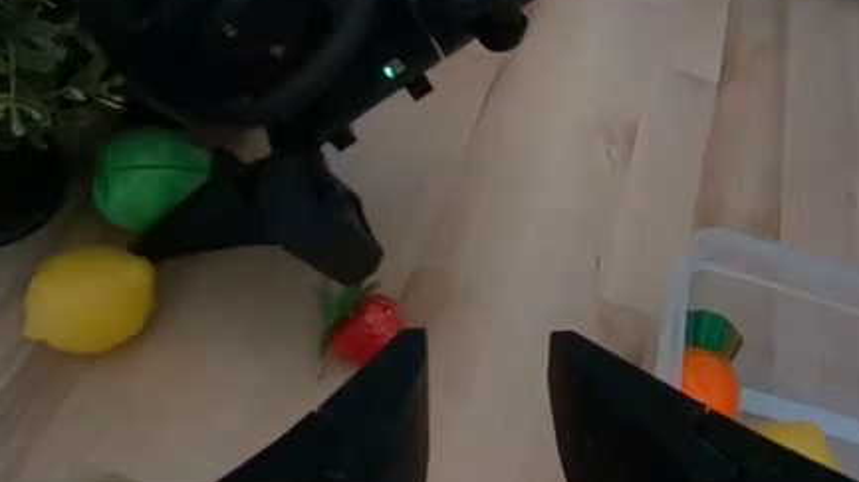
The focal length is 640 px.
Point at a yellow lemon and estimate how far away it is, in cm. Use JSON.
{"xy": [92, 290], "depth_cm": 25.7}
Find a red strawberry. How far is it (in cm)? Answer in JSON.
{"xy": [360, 310], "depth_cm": 28.9}
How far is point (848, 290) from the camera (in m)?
0.276
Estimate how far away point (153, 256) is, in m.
0.282
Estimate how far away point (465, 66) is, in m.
0.414
